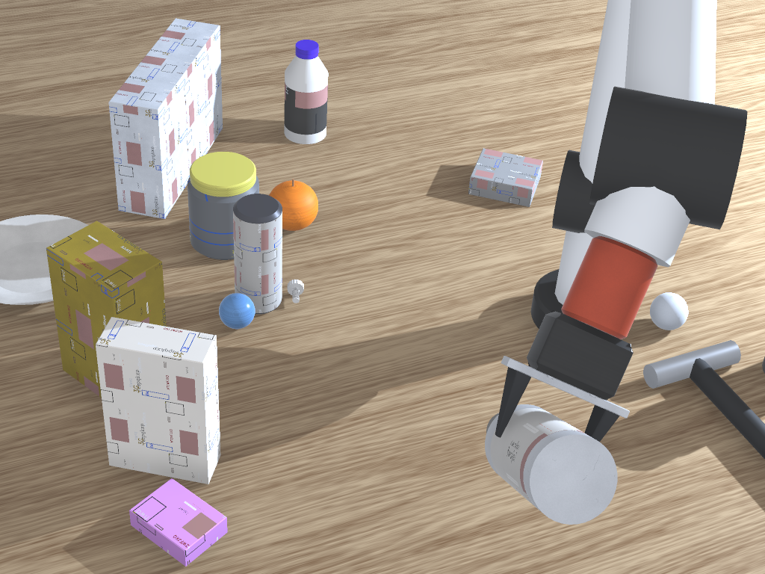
- What's the distance to the jar seen at (217, 200) from the camera position? Give it in feet.
- Maybe 5 ft.
- So how far away from us is pixel (301, 252) in this picture? Give it in feet.
- Around 5 ft.
- Distance of the ball seen at (669, 311) from the lens? Give it in feet.
- That's 5 ft.
- Give me the range from the camera to the box seen at (178, 522). Give it in feet.
- Roughly 4 ft.
